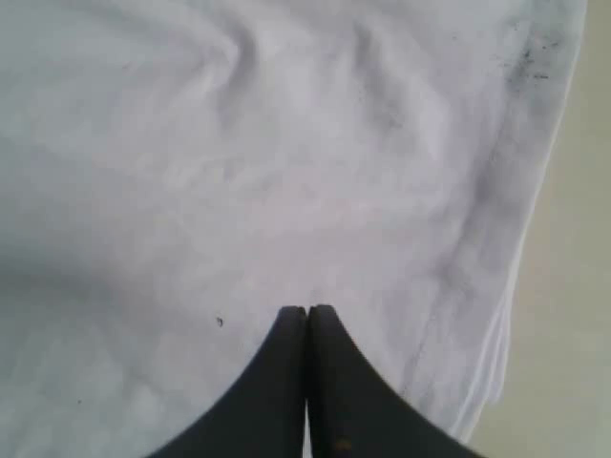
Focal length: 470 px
Distance of pixel x=159, y=75 from the lens?
Answer: approximately 206 mm
How far off is pixel x=364, y=96 from pixel x=374, y=260?
Answer: approximately 71 mm
If I'm looking through this camera, how far away is pixel x=197, y=229?
Answer: approximately 191 mm
Depth of pixel x=364, y=96 from the viewer?
Answer: approximately 203 mm
